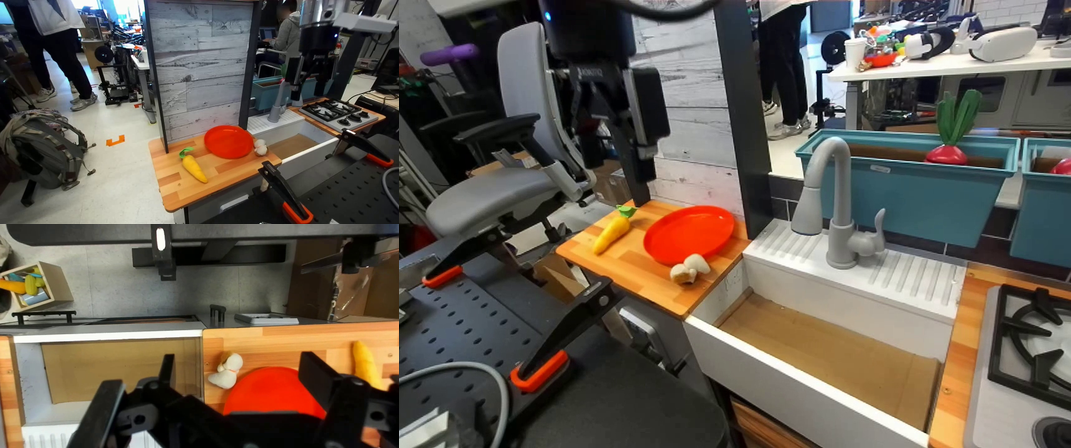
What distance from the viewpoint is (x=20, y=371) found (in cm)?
42.1

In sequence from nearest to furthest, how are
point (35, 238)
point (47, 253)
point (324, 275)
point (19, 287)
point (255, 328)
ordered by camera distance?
point (35, 238) → point (255, 328) → point (324, 275) → point (19, 287) → point (47, 253)

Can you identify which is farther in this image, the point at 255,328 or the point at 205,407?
the point at 255,328

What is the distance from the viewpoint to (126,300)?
974 millimetres

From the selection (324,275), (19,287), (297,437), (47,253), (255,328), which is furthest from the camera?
(47,253)

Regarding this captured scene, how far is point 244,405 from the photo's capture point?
1.392 feet

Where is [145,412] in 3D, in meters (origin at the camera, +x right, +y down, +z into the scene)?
(-0.026, 0.037, 0.111)

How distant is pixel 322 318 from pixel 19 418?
742 millimetres

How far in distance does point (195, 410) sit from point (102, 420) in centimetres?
3.7

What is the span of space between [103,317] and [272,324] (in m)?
0.784

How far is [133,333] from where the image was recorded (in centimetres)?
42.9

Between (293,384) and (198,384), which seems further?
(198,384)

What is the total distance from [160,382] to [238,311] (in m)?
0.919

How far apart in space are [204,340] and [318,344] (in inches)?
8.25

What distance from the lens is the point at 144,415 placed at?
112 mm

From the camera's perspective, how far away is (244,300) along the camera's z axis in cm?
99.9

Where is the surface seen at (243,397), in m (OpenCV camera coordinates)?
(0.081, 0.112, 0.421)

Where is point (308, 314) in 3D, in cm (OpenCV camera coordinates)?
(36.2, -7.7, 76.4)

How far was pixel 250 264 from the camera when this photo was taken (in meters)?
0.967

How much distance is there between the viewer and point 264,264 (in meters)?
0.969

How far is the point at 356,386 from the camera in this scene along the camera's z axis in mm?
117

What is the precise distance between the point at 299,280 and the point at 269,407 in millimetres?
630

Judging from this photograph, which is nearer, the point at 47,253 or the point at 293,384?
the point at 293,384
